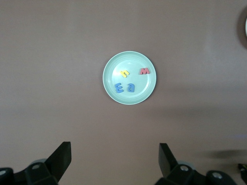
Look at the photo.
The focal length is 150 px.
- What is the depth gap between the gripper fingertips and the green plate located at x=133, y=98, along the approach direction only? Use cm. Answer in JSON.
- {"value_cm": 42.1}
- to point at the green plate located at x=133, y=98 how must the gripper move in left right and up down
Use cm. Answer in JSON. Use signs: + is left and up.
- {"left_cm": -4.3, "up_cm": 0.9}
